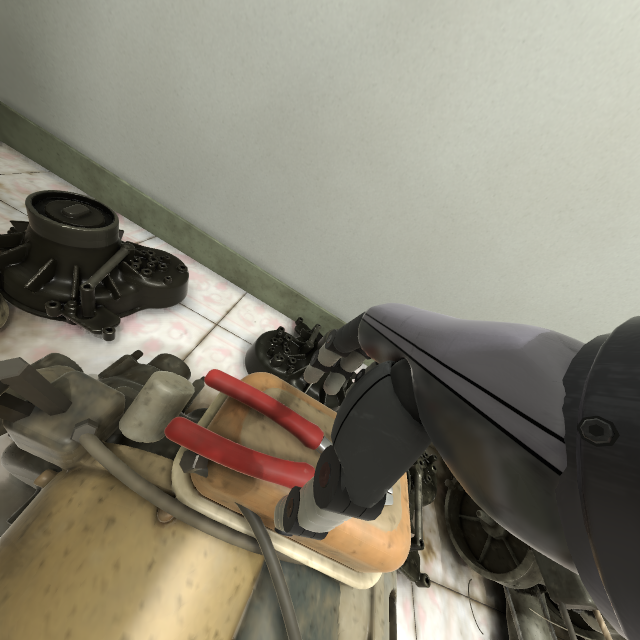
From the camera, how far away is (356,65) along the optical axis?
415 mm

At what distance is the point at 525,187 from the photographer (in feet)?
1.53

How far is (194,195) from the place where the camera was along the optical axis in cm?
60.2

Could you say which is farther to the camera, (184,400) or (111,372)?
(111,372)

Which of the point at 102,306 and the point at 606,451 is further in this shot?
the point at 102,306

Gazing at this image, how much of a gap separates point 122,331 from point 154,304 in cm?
8.1

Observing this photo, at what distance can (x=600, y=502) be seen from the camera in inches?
1.20

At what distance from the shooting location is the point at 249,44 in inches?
16.77

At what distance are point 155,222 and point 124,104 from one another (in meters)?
0.25

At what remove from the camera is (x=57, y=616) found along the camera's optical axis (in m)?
0.13

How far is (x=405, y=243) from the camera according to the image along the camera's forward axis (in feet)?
1.87

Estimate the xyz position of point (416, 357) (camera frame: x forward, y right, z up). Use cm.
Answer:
(6.9, 2.9, -1.1)

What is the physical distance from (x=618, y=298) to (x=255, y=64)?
0.93 metres

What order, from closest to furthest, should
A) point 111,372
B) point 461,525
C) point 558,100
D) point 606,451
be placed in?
point 606,451
point 111,372
point 558,100
point 461,525

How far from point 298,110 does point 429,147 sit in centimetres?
26.9

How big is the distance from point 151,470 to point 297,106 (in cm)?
61.3

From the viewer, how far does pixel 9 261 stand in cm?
38.4

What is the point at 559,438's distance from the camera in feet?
0.12

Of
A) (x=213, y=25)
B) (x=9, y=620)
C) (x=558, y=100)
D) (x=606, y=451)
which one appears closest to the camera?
(x=606, y=451)

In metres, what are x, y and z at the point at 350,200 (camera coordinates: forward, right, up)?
(0.539, 0.070, 0.275)

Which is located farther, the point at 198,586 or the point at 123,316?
the point at 123,316

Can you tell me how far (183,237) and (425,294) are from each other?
0.69 m

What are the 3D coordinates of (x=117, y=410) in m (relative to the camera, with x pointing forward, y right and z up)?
(0.194, -0.168, -0.075)
